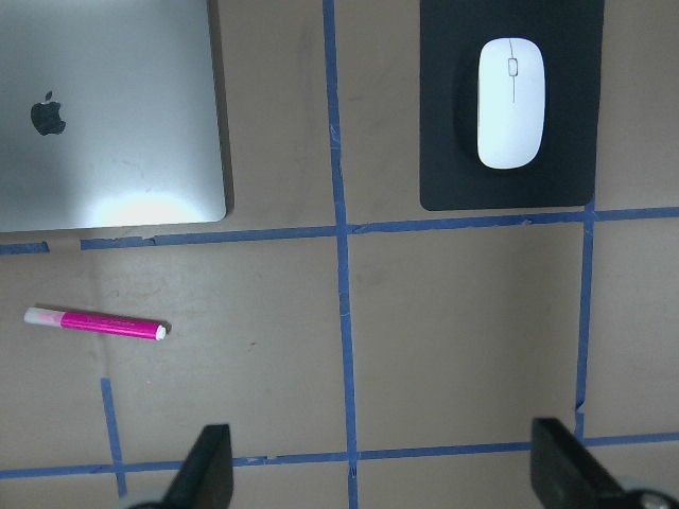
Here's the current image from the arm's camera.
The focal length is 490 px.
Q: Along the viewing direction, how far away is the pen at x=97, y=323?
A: 18.4 inches
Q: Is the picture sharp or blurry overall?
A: The picture is mostly sharp, with the tabletop items in clear focus.
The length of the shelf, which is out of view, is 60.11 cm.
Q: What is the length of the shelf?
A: 60.11 cm
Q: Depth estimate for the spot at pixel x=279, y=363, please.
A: 19.3 inches
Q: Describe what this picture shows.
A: A tan surface marked with blue tape lines holds a closed silver laptop, a pink marker and a white mouse on a black pad, with dark gripper fingers at the bottom edge.
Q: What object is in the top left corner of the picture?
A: A silver Apple laptop
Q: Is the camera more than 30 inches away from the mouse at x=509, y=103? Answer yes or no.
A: no
